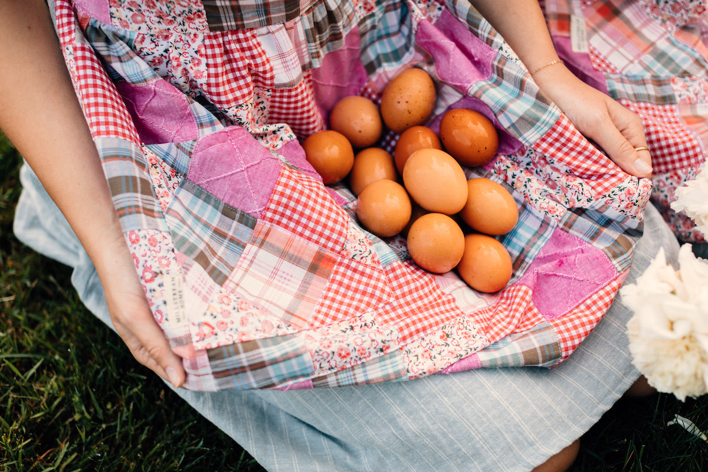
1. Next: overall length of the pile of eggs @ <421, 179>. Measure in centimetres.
Probably 18.7 centimetres.
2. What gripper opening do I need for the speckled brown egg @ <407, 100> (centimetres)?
It measures about 4.3 centimetres.
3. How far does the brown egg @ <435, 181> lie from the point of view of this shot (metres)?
The depth is 0.417 metres.
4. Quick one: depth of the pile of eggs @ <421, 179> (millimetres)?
The camera is 421 millimetres from the pile of eggs @ <421, 179>.
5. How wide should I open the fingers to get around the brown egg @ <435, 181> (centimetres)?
About 4.2 centimetres.
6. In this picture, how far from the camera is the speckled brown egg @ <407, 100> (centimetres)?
Approximately 46.0 centimetres.
